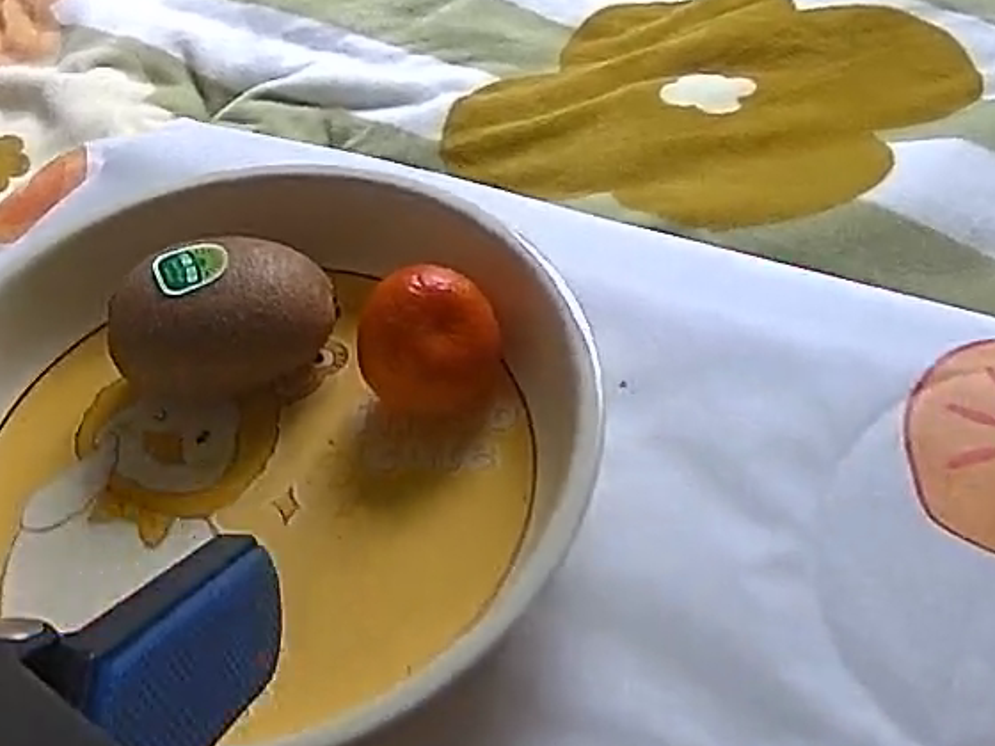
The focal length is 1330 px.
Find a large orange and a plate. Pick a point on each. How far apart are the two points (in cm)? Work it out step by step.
Large orange: pixel (429, 336), depth ≈ 32.9 cm
Plate: pixel (23, 480), depth ≈ 33.1 cm
Offset in the image plane ≈ 12.4 cm
Depth offset = 33.1 − 32.9 = 0.2 cm
Distance = √(offset in the image plane² + depth offset²) = √(12.4² + 0.2²) = 12.4 cm
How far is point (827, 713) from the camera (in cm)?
28.6
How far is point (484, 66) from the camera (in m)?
0.797
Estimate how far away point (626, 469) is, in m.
0.340
